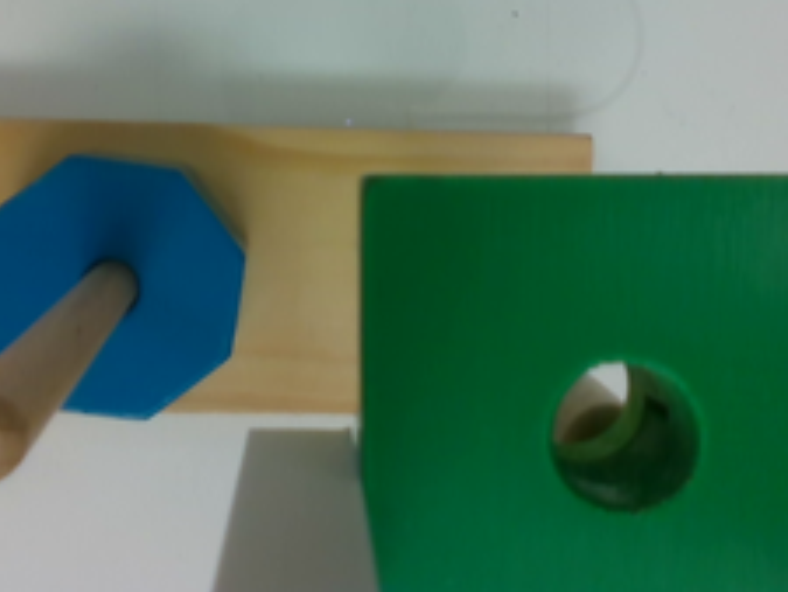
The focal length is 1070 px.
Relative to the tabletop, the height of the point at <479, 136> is 1.7 cm.
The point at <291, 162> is 2.0 cm above the tabletop.
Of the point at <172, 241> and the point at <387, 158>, the point at <387, 158> is lower.
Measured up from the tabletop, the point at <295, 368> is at 1.8 cm.
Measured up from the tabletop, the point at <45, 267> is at 5.0 cm.
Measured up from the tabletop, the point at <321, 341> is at 1.9 cm.
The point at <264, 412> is 1.7 cm above the tabletop.
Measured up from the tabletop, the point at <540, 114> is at 0.0 cm.
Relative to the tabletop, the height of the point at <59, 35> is 0.0 cm.
